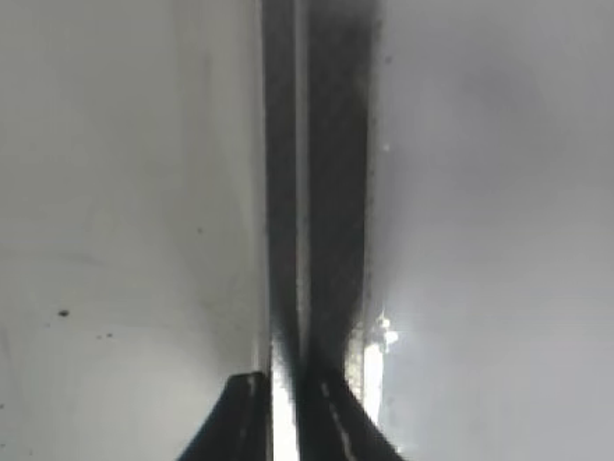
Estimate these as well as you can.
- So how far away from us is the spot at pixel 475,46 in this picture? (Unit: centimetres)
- 10.0 centimetres
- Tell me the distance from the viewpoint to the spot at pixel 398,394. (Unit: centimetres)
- 12.3 centimetres
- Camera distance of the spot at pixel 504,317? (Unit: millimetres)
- 118 millimetres
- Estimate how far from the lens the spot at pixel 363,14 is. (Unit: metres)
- 0.098 metres
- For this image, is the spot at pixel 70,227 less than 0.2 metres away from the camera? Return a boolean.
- true
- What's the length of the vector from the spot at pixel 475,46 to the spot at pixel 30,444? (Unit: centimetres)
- 10.4 centimetres
